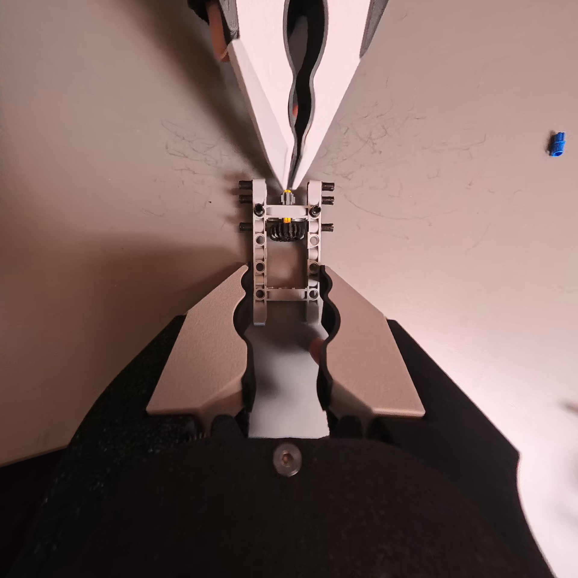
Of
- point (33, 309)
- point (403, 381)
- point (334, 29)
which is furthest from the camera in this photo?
point (33, 309)

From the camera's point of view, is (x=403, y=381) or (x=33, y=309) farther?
(x=33, y=309)

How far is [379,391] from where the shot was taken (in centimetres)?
6.7

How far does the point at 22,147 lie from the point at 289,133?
0.571 feet

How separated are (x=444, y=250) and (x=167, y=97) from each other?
0.207m

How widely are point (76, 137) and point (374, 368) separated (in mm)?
219

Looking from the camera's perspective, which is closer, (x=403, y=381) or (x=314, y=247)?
(x=403, y=381)

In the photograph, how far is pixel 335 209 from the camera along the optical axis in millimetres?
159

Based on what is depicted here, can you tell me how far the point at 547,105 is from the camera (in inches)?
6.48

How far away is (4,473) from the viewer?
5.50 inches

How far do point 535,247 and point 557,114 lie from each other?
3.65 inches

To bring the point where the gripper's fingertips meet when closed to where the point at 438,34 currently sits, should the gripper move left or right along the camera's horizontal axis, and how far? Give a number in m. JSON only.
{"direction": "right", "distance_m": 0.102}

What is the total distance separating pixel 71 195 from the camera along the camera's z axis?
154mm

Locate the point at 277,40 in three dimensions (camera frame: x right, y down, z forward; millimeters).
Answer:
(-5, -100, 98)

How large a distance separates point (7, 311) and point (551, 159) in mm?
366

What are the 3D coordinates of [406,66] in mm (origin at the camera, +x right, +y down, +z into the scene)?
(79, -150, 163)

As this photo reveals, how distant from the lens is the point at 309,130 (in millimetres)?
122

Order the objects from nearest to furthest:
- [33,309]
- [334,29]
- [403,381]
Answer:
1. [403,381]
2. [334,29]
3. [33,309]

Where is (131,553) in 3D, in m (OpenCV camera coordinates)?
(-0.025, 0.042, 0.038)

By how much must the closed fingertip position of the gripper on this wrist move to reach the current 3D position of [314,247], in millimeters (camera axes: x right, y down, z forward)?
(15, -11, -6)

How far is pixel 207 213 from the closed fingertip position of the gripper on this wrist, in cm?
6.3

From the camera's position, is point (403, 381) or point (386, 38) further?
point (386, 38)

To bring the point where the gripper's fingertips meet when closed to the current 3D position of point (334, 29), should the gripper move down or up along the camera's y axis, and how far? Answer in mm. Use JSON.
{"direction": "up", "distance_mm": 95}

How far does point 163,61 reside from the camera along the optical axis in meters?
0.159

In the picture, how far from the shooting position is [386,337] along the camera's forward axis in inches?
3.32

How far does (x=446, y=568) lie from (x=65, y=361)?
198 mm

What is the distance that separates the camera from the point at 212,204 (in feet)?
0.514
